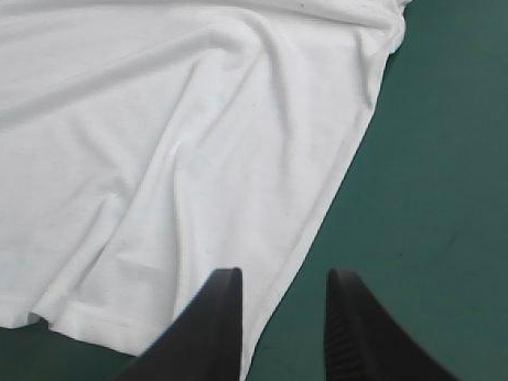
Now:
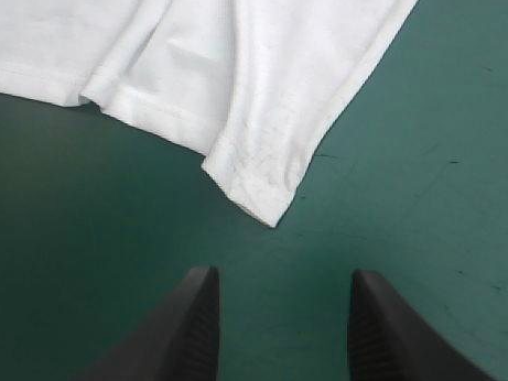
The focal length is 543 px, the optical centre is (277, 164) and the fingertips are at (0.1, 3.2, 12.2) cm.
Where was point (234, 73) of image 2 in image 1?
[178, 278]
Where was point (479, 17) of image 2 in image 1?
[384, 212]
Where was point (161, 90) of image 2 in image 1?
[108, 302]
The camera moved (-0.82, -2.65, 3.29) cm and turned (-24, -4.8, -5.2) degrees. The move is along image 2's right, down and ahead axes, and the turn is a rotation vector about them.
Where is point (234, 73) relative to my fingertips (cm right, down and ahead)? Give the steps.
Same point in image 1: (178, 278)
Lens distortion: small
Corrected for the turn = (178, 278) rotated by (24, 4.8, 5.2) degrees = (225, 40)
Parallax in y = 40 - 73 = -33 px
Pixels from centre = 40 - 164 = -124 px
Depth = (focal length * move down - pixels from centre * move ahead) / parallax = (543 * (-2.65) - (-124) * 3.29) / (-33) = (-1438.95 - (-407.96)) / (-33) = -1030.99 / (-33) = 31.2 cm
Right of the camera = (x - centre x) * depth / focal length = (234 - 277) * 31.2 / 543 = -2.5 cm
Down from the camera = (y - centre y) * depth / focal length = (73 - 164) * 31.2 / 543 = -5.2 cm
Offset = (right, down, depth) - fingertips = (-2.5, -5.2, 31.2) - (0.1, 3.2, 12.2) = (-2.6, -8.4, 19.0) cm
Between the fingers? no
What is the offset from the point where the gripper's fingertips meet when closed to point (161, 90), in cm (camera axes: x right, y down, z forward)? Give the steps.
Same point in image 1: (108, 302)
Lens distortion: small
Corrected for the turn = (108, 302) rotated by (24, 4.8, 5.2) degrees = (158, 57)
Parallax in y = 57 - 90 = -33 px
Pixels from centre = 57 - 164 = -107 px
Depth = (focal length * move down - pixels from centre * move ahead) / parallax = (543 * (-2.65) - (-107) * 3.29) / (-33) = (-1438.95 - (-352.03)) / (-33) = -1086.92 / (-33) = 32.9 cm
Right of the camera = (x - centre x) * depth / focal length = (161 - 277) * 32.9 / 543 = -7.0 cm
Down from the camera = (y - centre y) * depth / focal length = (90 - 164) * 32.9 / 543 = -4.5 cm
Offset = (right, down, depth) - fingertips = (-7.0, -4.5, 32.9) - (0.1, 3.2, 12.2) = (-7.1, -7.7, 20.7) cm
Between the fingers? no
